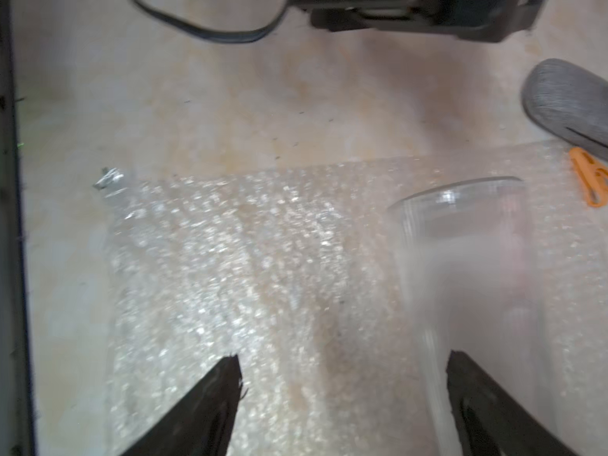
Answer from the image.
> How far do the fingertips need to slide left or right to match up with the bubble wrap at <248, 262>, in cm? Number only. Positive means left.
7
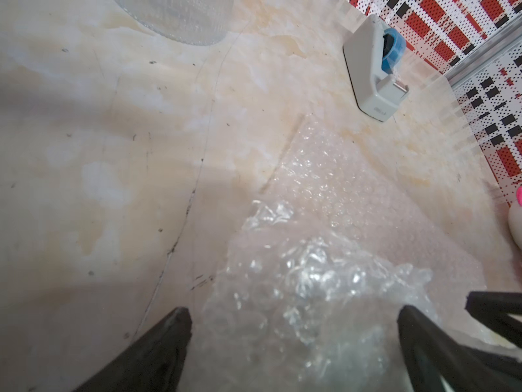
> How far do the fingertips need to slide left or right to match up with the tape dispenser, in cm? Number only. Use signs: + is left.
-10
